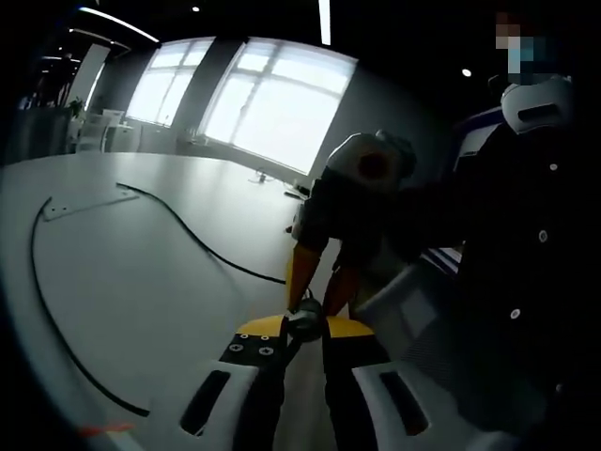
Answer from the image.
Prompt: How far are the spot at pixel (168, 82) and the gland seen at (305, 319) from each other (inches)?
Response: 165.2 in

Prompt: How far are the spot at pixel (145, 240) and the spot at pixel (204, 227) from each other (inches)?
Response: 6.3 in

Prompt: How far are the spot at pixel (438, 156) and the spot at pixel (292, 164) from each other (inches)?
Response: 75.5 in

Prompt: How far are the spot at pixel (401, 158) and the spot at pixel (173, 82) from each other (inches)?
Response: 158.4 in

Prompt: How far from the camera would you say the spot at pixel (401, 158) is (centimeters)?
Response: 16.6 cm

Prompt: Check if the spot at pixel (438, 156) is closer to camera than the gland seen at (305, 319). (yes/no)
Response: No

